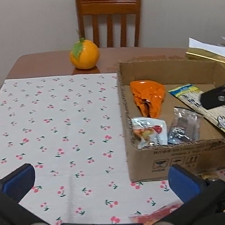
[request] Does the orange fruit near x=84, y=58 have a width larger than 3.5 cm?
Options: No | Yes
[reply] Yes
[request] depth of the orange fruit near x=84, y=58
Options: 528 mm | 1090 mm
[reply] 528 mm
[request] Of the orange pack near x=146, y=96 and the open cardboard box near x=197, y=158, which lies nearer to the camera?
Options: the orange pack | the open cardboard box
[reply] the open cardboard box
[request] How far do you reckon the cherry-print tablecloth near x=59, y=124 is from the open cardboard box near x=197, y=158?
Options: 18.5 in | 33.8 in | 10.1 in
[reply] 10.1 in
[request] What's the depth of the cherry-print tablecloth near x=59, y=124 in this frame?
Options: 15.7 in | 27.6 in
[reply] 15.7 in
